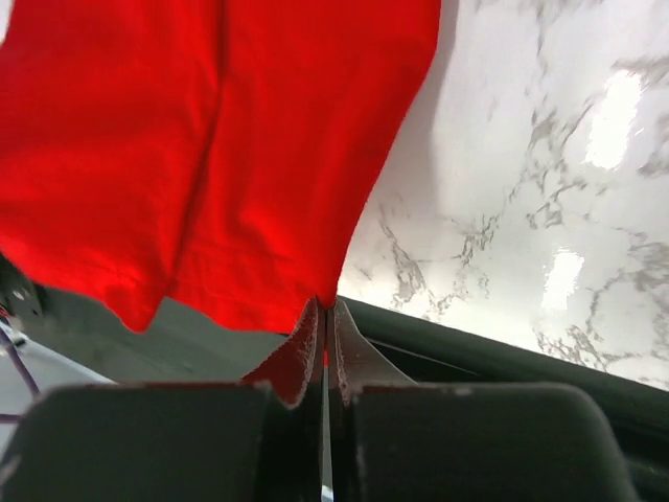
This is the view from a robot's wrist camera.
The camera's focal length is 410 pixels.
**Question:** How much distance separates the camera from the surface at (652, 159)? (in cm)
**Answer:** The z-distance from the camera to the surface at (652, 159) is 13.0 cm.

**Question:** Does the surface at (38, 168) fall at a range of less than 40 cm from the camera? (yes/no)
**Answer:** yes

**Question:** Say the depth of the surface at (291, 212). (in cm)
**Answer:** The surface at (291, 212) is at a depth of 17.2 cm.

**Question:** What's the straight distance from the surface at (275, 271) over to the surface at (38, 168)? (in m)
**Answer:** Measured in 3D, the distance from the surface at (275, 271) to the surface at (38, 168) is 0.124 m.

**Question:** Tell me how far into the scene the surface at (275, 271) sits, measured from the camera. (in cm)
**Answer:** In camera coordinates, the surface at (275, 271) has a depth of 17.8 cm.

